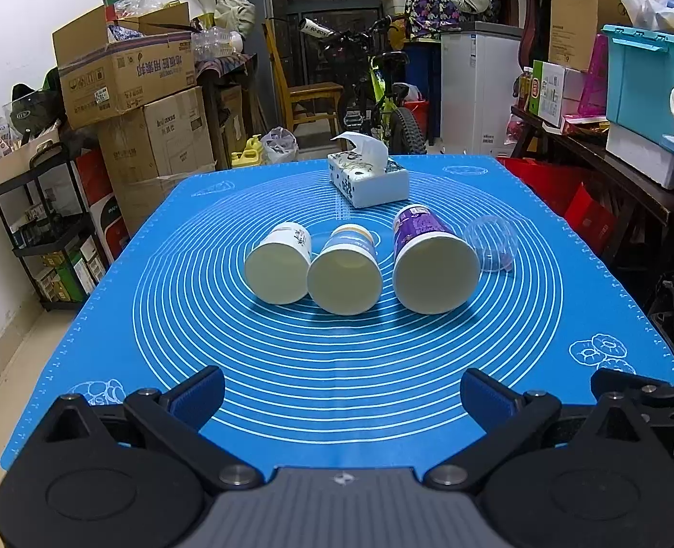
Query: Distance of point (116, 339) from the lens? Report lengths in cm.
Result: ~33.3 cm
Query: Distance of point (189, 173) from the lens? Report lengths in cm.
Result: ~119.1 cm
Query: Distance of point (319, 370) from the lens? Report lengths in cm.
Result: ~29.2 cm
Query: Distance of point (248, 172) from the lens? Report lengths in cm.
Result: ~70.8 cm
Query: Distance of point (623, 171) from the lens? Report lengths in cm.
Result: ~63.6 cm
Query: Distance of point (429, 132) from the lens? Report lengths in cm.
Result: ~220.3 cm
